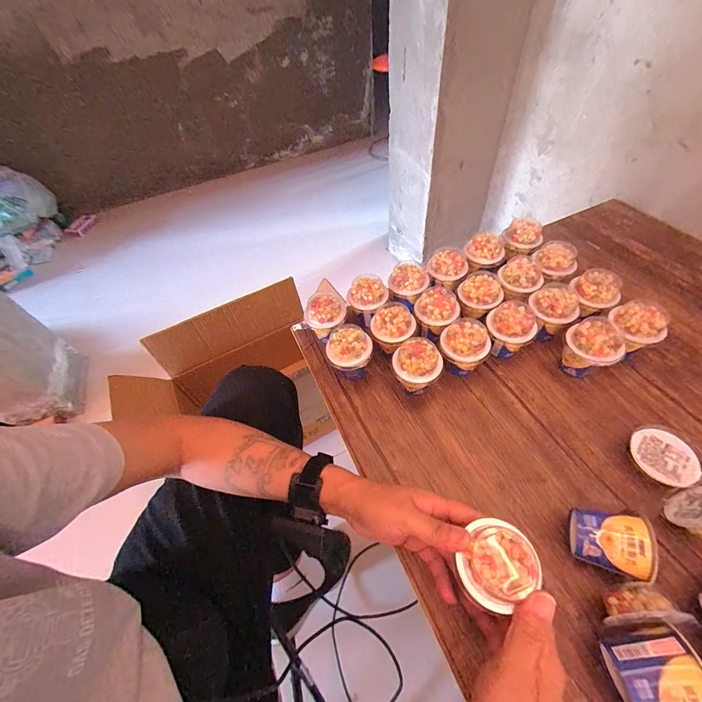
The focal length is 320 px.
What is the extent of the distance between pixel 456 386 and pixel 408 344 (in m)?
0.105

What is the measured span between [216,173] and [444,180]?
1.458 metres

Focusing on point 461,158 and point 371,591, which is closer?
point 371,591

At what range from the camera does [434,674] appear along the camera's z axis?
0.615 meters

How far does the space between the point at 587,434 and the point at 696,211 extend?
583 mm

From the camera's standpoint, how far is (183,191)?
1685 millimetres

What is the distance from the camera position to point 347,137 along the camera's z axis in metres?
1.942

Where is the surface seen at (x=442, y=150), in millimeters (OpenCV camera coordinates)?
(256, -563, 907)

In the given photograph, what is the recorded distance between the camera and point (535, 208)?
0.964 metres

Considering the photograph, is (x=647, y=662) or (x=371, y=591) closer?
(x=647, y=662)

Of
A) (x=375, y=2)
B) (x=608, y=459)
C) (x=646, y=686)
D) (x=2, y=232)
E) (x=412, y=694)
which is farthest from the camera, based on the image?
(x=375, y=2)

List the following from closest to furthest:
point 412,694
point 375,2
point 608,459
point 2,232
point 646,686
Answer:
point 646,686
point 608,459
point 412,694
point 2,232
point 375,2

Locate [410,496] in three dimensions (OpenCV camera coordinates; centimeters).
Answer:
(5.9, 14.6, 32.4)

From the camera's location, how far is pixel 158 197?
1.669m

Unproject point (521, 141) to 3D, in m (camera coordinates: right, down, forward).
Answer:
(0.492, -0.603, 0.933)

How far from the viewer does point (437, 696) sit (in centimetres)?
59.3

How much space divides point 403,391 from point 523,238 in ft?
1.183

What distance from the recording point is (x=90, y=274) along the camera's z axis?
1.451 m

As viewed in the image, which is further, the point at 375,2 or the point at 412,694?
the point at 375,2

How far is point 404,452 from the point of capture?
44.5cm

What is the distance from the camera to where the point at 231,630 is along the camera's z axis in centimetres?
41.6

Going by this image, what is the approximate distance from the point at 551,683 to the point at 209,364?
2.815 feet

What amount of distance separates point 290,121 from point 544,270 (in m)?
2.072
